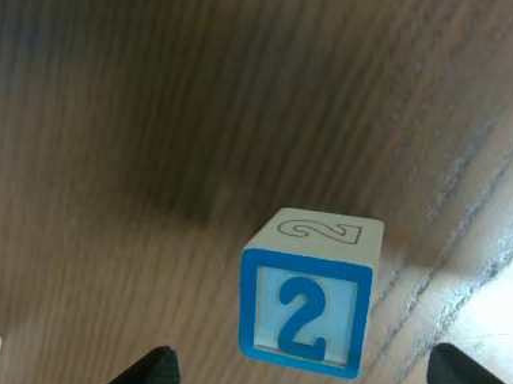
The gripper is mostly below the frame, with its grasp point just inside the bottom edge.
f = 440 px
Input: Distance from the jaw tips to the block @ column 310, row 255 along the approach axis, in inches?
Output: about 0.3 in
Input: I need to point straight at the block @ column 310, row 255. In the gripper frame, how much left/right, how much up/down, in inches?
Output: 0.1 in to the right / 1.0 in up
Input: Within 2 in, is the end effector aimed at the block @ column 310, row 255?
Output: yes
